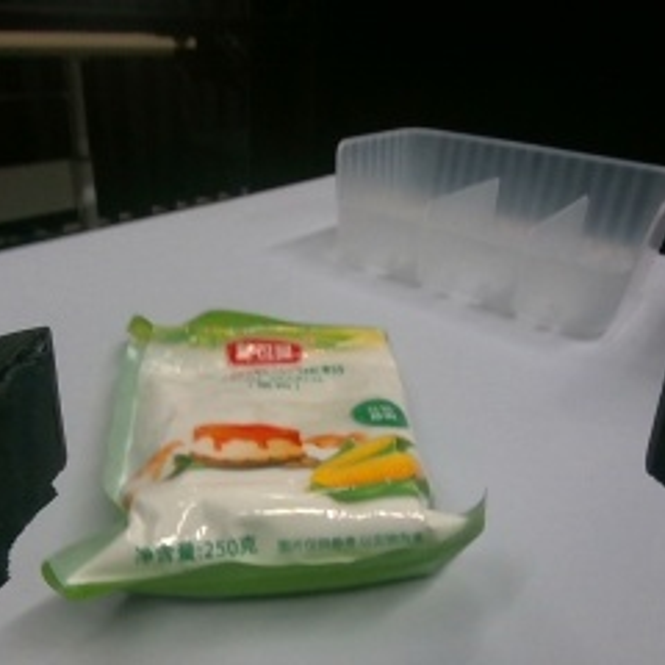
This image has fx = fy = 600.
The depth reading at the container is 41.5 cm.
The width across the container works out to 21.7 cm.
